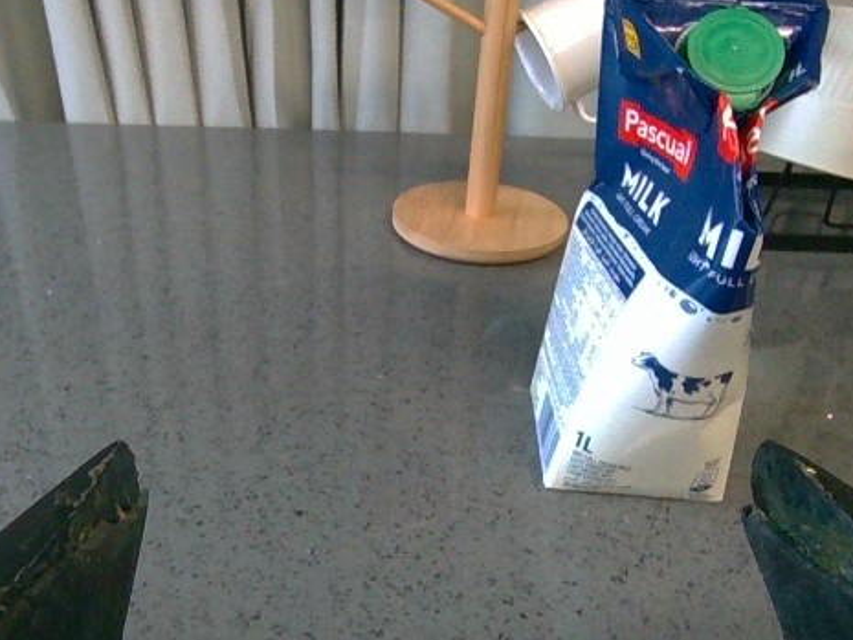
Suppose the gripper picks items starting from the bottom of the frame and working up. Which of the green cap at [736, 50] or the wooden mug tree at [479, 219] does it pick first?
The wooden mug tree.
In standard pixel coordinates, does the green cap at [736, 50] have a larger x-coordinate than the wooden mug tree?
Yes.
Rebuilding this photo as paper cutout layers, should the green cap at [736, 50] be placed behind the wooden mug tree?
No.
If the robot collected items in top-down order as shown in the photo, which of the wooden mug tree or the green cap at [736, 50] would be collected later?
The wooden mug tree.
Is it true that the wooden mug tree is closer to the camera than the green cap at [736, 50]?
No.
If you cropped inward from the left edge of this photo, which would be cut off first, the green cap at [736, 50] or the wooden mug tree?
The wooden mug tree.
